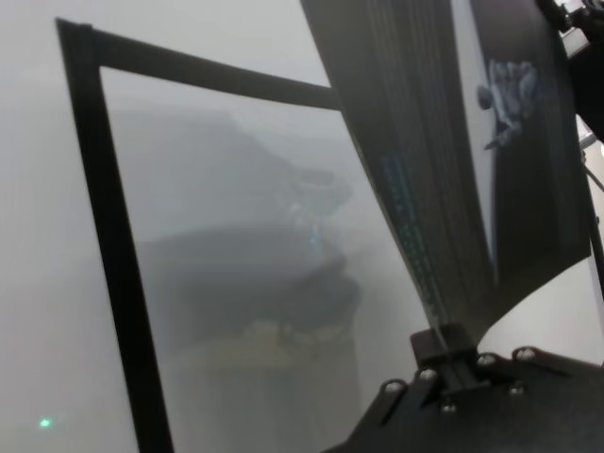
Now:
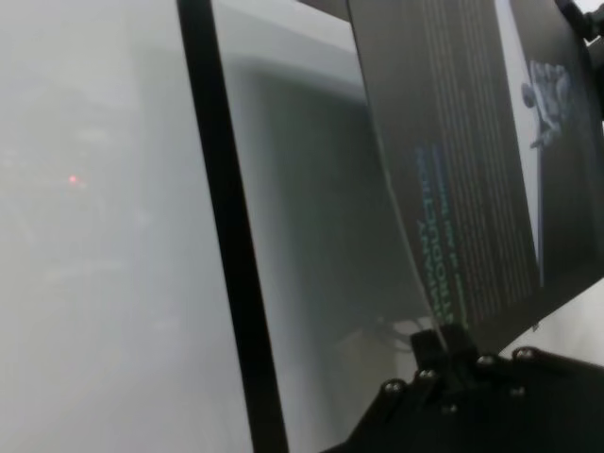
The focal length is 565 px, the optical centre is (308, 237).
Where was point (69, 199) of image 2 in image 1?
out of view
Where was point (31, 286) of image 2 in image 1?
out of view
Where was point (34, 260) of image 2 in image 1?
out of view
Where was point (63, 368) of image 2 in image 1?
out of view
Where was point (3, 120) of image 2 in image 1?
out of view
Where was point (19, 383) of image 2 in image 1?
out of view
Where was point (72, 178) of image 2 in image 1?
out of view
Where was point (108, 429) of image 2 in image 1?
out of view
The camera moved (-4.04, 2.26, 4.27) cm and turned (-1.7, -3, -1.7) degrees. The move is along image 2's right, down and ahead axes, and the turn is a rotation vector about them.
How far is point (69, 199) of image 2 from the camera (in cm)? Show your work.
Match in image 1: out of view, so can't triangulate
Depth ≈ 25.0 cm
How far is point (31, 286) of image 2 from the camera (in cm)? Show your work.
Match in image 1: out of view, so can't triangulate
Depth ≈ 23.2 cm
